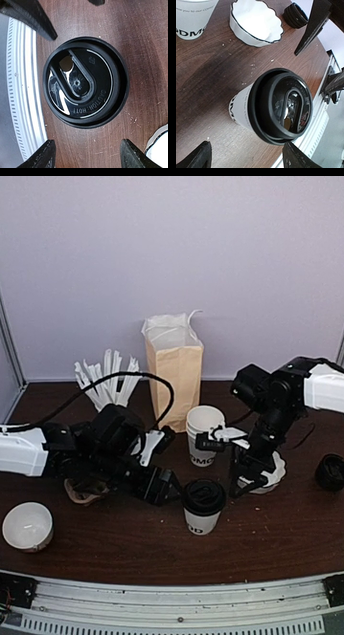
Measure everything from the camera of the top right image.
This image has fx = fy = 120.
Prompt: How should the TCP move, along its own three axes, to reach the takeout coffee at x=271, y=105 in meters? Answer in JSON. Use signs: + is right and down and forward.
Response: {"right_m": 0.021, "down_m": -0.030, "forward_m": 0.024}

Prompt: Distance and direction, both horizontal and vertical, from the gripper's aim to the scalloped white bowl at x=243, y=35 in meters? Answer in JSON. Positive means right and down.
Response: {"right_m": -0.009, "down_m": -0.091}

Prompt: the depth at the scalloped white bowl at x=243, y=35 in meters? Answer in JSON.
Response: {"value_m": 0.222}

